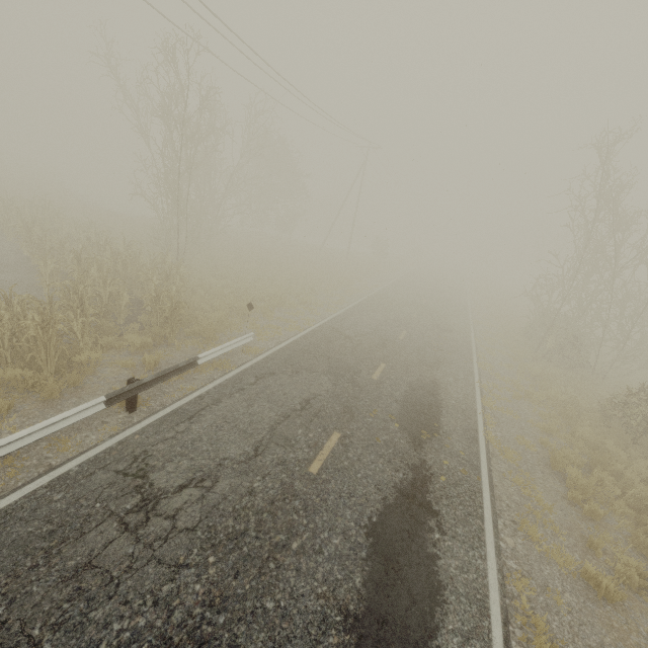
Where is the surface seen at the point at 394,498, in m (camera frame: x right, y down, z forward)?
(1.44, 3.56, 6.61)

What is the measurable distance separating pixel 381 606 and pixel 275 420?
13.8 feet

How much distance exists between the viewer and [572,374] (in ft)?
56.5

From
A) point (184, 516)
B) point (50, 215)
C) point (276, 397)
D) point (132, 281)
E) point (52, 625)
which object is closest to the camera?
point (52, 625)

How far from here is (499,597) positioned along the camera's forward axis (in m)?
5.38

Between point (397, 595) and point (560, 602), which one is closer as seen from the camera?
point (397, 595)

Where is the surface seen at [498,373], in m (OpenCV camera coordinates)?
(8.36, 2.35, 15.51)

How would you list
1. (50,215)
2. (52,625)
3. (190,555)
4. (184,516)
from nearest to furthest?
1. (52,625)
2. (190,555)
3. (184,516)
4. (50,215)

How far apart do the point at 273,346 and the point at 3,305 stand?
7511 millimetres

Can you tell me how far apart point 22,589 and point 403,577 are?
5173 mm

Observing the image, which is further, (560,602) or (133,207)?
(133,207)

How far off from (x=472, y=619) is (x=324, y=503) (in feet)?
9.06

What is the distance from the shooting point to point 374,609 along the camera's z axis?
4.67 metres

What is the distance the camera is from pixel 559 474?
9.19 m

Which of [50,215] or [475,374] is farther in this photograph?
[50,215]

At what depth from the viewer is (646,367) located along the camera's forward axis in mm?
15648

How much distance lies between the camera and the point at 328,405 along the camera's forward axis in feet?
29.8

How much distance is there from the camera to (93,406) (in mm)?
6262

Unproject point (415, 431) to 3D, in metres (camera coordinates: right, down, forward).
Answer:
(2.53, 2.98, 8.96)

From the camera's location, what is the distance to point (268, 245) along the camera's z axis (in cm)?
3184

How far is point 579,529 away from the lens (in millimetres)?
7434

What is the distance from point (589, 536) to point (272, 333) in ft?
36.0

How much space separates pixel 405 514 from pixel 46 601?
551 cm
